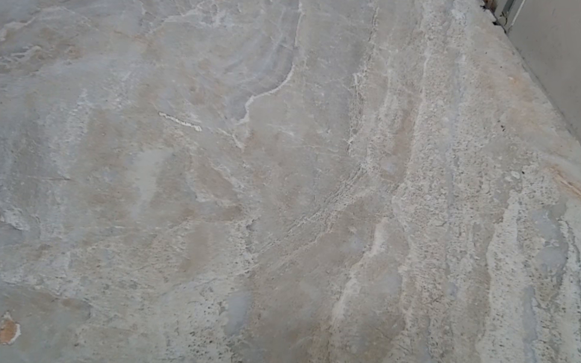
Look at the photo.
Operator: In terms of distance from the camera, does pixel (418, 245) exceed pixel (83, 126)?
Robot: No
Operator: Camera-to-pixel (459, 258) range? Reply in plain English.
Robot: It's 227 mm away.
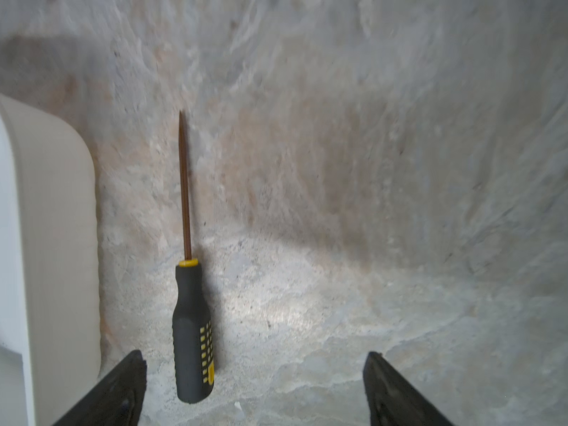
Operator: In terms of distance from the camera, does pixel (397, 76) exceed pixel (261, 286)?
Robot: No
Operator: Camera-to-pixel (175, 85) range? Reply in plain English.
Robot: It's 166 mm away.
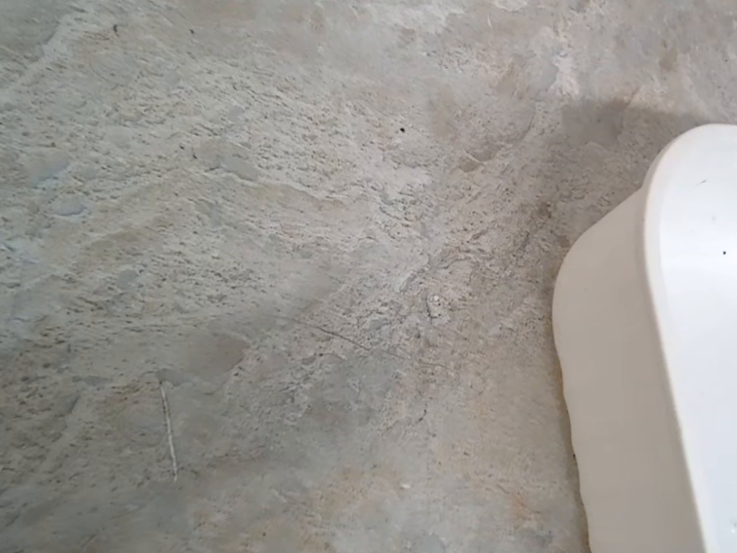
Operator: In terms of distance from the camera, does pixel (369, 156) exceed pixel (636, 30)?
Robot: No
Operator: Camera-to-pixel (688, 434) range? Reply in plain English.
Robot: It's 156 mm away.
